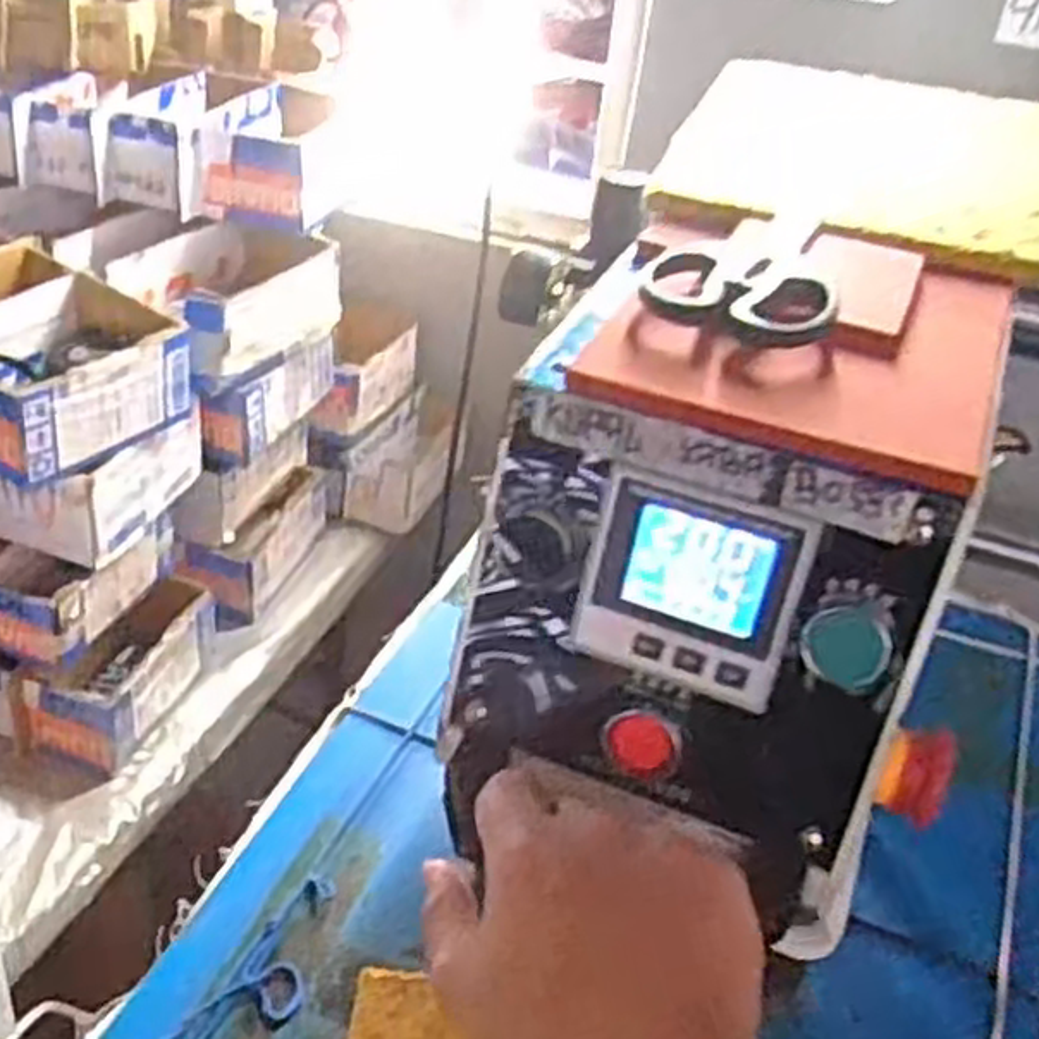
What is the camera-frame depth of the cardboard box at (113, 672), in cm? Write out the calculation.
Edges: (28, 737), (211, 608)
Real span across the view ≈ 17.7 cm
Span in the image = √((211 - 28)² + (737 - 608)²) = 224 px
Focal length ≈ 1190 px
Distance from the camera = focal length · real span / span in the image = 1190 · 17.7 / 224 = 94.0 cm
